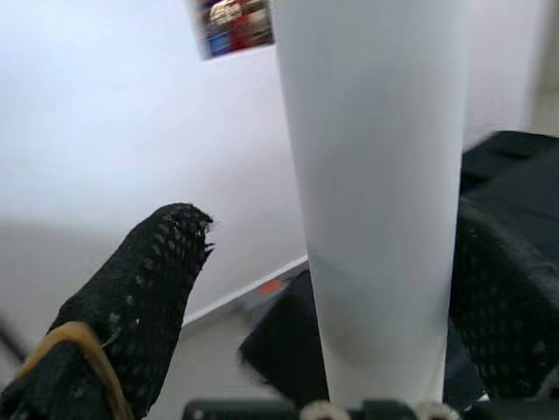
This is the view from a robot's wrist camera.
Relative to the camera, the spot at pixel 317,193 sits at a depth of 7.0 centimeters.
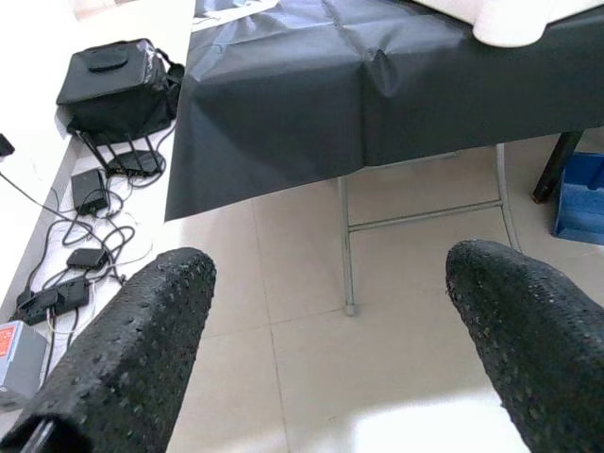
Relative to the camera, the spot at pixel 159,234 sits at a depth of 121.1 centimeters.
